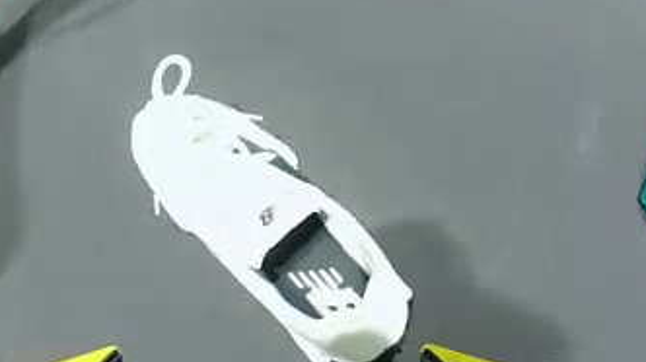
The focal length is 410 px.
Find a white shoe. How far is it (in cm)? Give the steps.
Pixel: (220, 176)
Endpoints: (222, 262), (303, 178)
Size in pixels = √((303 - 222)² + (262 - 178)²) = 117 px
Actual size ≈ 7.4 cm
Distance = focal length · actual size / size in pixels = 410 · 7.4 / 117 = 25.9 cm
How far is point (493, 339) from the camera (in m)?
0.278
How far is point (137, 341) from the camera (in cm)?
35.1
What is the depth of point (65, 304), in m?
0.383
